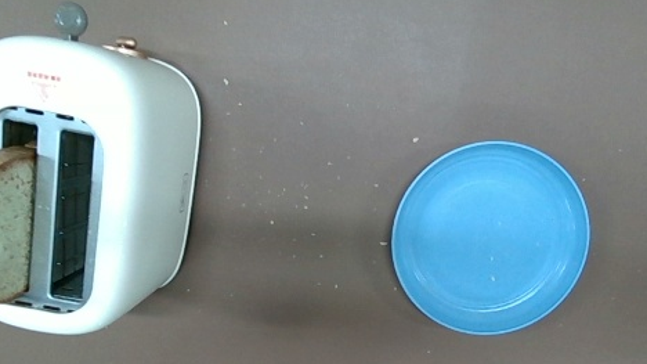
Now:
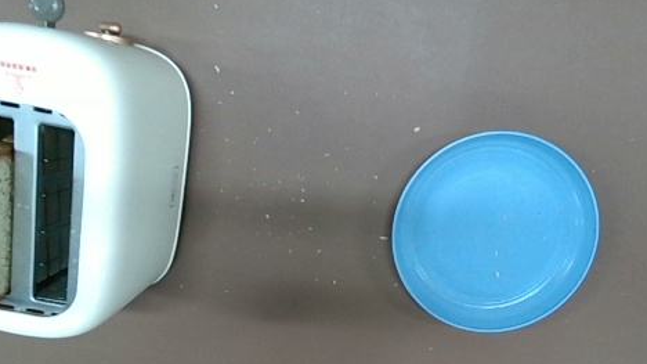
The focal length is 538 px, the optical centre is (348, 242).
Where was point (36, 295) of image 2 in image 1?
[53, 293]
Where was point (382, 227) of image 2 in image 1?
[382, 233]
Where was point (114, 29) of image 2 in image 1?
[129, 43]
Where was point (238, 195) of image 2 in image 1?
[244, 202]
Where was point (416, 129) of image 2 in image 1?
[415, 139]
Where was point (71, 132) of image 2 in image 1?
[91, 138]
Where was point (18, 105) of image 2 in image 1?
[42, 113]
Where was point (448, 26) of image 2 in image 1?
[445, 43]
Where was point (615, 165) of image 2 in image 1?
[605, 174]
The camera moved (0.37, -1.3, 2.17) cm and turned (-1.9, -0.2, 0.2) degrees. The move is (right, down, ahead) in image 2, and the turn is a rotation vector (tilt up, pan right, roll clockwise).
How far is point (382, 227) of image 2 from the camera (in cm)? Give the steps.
Same point in image 1: (382, 233)
Lens distortion: small
Without the rotation = (382, 233) rotated by (1.9, 0.2, -0.2) degrees = (384, 215)
Disparity in y = 215 - 227 = -12 px
Pixels from centre = 215 - 242 = -27 px
Depth = (focal length * move down - pixels from centre * move ahead) / disparity = (538 * (-1.3) - (-27) * 2.17) / (-12) = (-699.4 - (-58.59)) / (-12) = -640.81 / (-12) = 53.4 cm
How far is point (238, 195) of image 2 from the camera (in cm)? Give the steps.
Same point in image 1: (244, 202)
Lens distortion: small
Without the rotation = (244, 202) rotated by (1.9, 0.2, -0.2) degrees = (245, 184)
Disparity in y = 184 - 195 = -11 px
Pixels from centre = 184 - 242 = -58 px
Depth = (focal length * move down - pixels from centre * move ahead) / disparity = (538 * (-1.3) - (-58) * 2.17) / (-11) = (-699.4 - (-125.86)) / (-11) = -573.54 / (-11) = 52.1 cm
